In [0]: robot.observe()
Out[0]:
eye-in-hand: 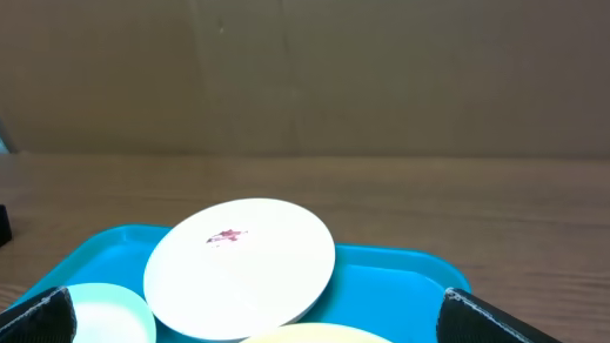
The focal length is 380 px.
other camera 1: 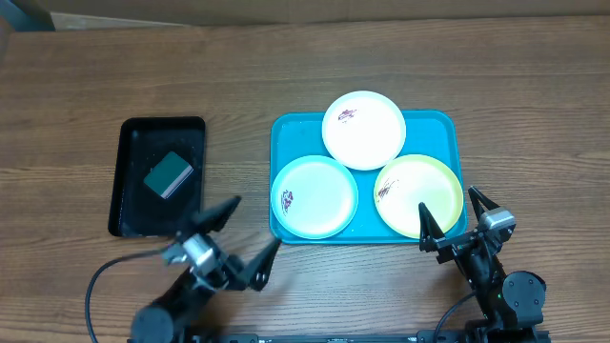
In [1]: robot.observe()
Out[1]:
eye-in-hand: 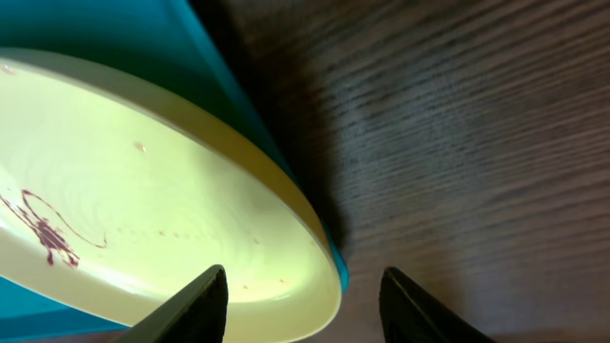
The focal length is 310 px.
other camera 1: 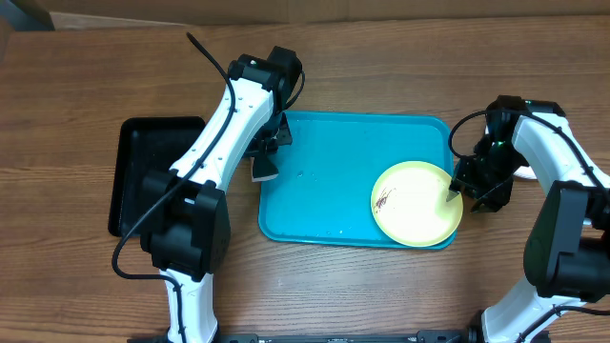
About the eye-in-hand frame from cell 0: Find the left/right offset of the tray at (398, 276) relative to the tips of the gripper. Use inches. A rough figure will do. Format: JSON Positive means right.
{"right_in": 5}
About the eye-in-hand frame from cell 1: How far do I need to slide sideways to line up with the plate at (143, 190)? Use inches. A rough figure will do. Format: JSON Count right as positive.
{"right_in": -3}
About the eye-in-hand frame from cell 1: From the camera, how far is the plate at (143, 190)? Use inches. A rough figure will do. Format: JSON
{"answer_in": 5}
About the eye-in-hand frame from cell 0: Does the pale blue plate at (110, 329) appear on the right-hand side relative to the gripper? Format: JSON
{"answer": false}
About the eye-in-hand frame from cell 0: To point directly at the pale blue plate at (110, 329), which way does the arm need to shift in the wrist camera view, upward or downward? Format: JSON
{"answer": "down"}
